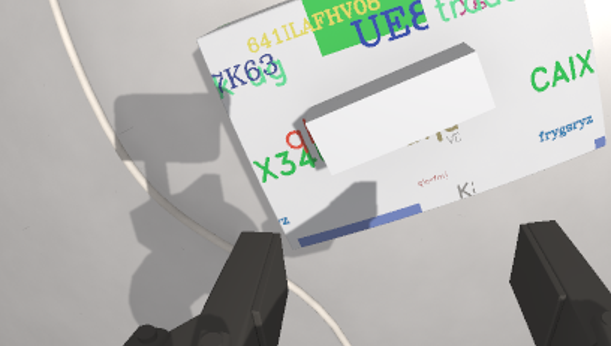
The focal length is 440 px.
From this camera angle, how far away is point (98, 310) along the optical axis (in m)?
0.393

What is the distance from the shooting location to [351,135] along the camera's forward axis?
0.210 metres

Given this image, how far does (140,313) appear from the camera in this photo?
386 millimetres

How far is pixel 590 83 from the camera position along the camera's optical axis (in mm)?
208

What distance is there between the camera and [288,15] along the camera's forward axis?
0.209 meters

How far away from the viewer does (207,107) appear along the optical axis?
0.941 feet

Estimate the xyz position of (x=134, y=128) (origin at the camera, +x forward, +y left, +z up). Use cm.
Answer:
(30.0, 12.2, 2.9)

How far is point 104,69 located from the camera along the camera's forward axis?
28.2 centimetres

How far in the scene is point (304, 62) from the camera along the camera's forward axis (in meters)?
0.219

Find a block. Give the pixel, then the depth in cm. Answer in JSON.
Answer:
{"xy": [400, 108], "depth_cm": 20.1}

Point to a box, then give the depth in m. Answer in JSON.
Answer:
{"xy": [396, 30], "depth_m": 0.207}
